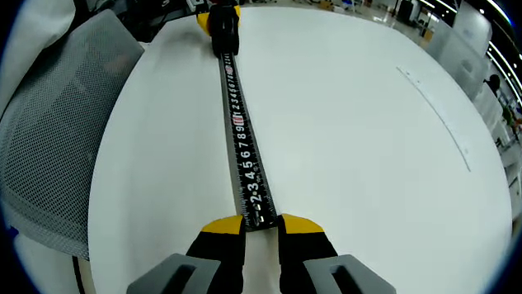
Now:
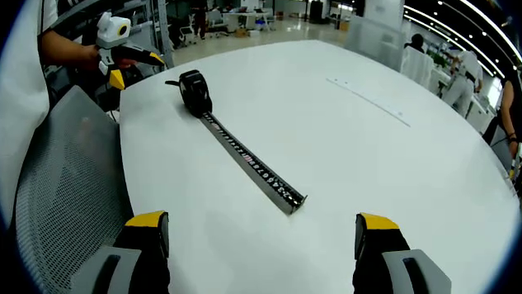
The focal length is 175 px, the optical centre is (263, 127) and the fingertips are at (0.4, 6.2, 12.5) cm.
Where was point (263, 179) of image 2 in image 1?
[235, 149]
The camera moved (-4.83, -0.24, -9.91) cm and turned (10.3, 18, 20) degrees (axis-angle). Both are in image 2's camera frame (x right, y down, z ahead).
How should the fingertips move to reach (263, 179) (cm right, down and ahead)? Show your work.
Match in image 1: (235, 149)
Lens distortion: small
Corrected for the turn = (235, 149) rotated by (-10.3, -18, -20) degrees = (189, 206)
Shift in x = 189 − 263 = -74 px
Pixels from centre = 189 − 263 = -74 px
Depth = (focal length × move right − pixels from centre × move ahead) ÷ shift = (175 × (-4.83) − (-74) × (-9.91)) ÷ (-74) = (-845.25 − 733.34) ÷ (-74) = -1578.59 ÷ (-74) = 21.3 cm
Right of the camera ≈ 0.1 cm
Down from the camera ≈ 6.6 cm
From the fingertips = (right, down, depth) − fingertips = (0.1, 6.6, 21.3) − (0.4, 6.2, 12.5) = (-0.3, 0.4, 8.8) cm
Is that point where the fingertips would close? no
